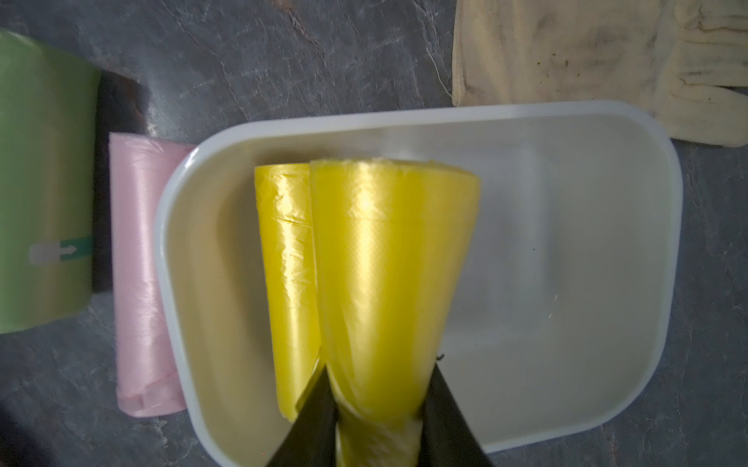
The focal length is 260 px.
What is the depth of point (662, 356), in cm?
22.8
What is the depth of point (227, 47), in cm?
15.1
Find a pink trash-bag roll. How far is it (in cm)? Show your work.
Location: (144, 159)
Opposite edges: (143, 417), (151, 138)
Apparent size = sqrt((151 - 143)^2 + (417 - 138)^2) = 279 px
Real size: about 12.7 cm
Distance from the camera = focal length * real size / apparent size = 260 * 12.7 / 279 = 11.8 cm
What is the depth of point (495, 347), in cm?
19.6
